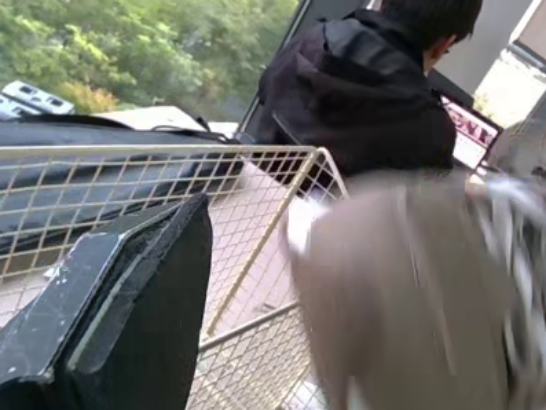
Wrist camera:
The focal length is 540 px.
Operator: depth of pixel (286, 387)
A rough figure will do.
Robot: It's about 44 cm away.
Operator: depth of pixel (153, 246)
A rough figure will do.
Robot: It's about 8 cm away.
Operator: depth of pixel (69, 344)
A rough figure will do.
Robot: It's about 6 cm away.
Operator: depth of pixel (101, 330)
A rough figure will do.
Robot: It's about 7 cm away.
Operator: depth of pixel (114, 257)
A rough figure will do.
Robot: It's about 8 cm away.
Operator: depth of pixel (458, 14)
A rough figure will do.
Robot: It's about 95 cm away.
